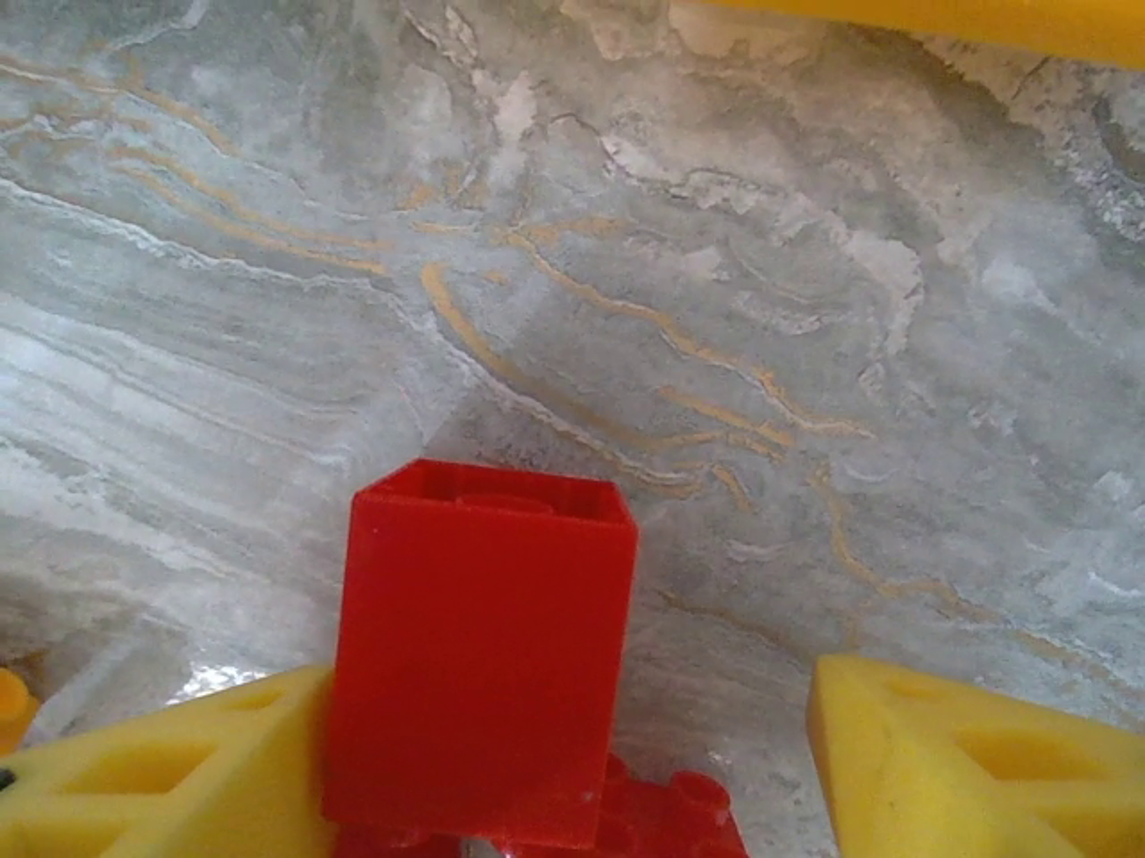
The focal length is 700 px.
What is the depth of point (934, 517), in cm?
10.9
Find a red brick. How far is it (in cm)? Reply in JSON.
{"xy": [480, 653], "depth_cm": 7.3}
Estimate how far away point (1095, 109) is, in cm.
10.5
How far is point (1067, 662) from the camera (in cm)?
11.1
